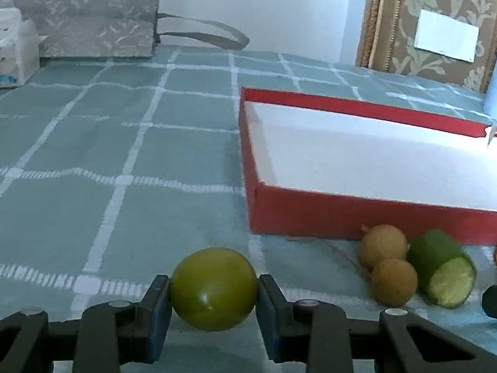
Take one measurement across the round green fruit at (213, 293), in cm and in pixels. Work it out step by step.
Real size ≈ 3.0 cm
Endpoints: (213, 247), (213, 331)
Apparent size = 331 - 247 = 84 px
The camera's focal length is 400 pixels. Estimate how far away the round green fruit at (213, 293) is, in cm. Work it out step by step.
Depth = focal length × real size / apparent size = 400 × 3.0 / 84 = 14.3 cm
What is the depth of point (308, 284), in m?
0.209
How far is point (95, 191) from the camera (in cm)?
26.8
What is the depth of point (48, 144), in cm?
32.0
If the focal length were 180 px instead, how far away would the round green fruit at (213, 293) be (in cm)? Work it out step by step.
Depth = focal length × real size / apparent size = 180 × 3.0 / 84 = 6.4 cm
